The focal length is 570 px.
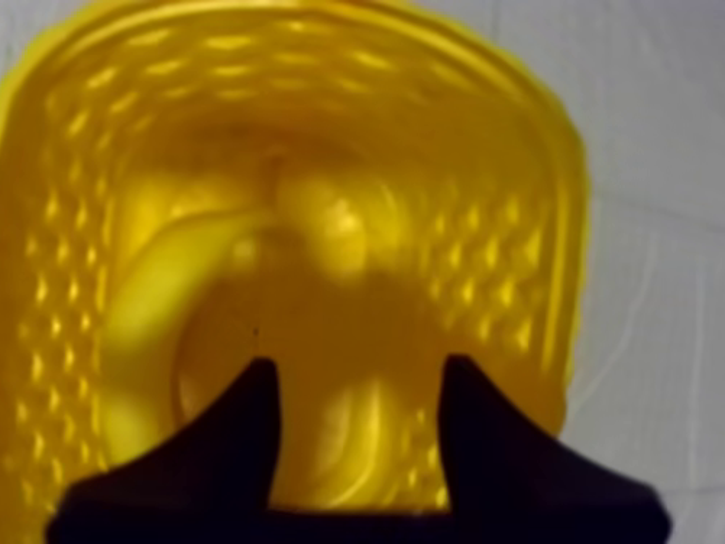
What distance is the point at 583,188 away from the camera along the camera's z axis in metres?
0.170

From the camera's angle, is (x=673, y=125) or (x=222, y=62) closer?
(x=222, y=62)

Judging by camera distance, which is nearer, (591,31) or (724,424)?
(591,31)

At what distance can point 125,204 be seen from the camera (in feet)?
0.645

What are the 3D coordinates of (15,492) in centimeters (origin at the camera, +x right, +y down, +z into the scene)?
(-11.1, 7.0, 14.4)

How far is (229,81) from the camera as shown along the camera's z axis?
0.598 ft

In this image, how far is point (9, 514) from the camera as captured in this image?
0.456 feet

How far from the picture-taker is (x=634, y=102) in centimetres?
28.8

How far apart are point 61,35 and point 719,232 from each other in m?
0.358

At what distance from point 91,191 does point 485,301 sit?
14.6 centimetres

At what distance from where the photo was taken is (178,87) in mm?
175

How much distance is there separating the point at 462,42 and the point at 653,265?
0.200 metres

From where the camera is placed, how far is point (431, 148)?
0.201 meters

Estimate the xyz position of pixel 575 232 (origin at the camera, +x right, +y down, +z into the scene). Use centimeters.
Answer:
(6.8, -1.3, 17.2)

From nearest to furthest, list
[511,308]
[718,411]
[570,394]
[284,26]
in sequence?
[284,26] < [511,308] < [570,394] < [718,411]

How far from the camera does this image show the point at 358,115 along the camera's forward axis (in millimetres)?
201

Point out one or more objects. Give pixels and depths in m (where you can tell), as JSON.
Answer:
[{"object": "yellow basket", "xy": [9, 174], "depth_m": 0.128}, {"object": "banana", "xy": [162, 311]}]

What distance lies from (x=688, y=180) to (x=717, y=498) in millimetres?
219
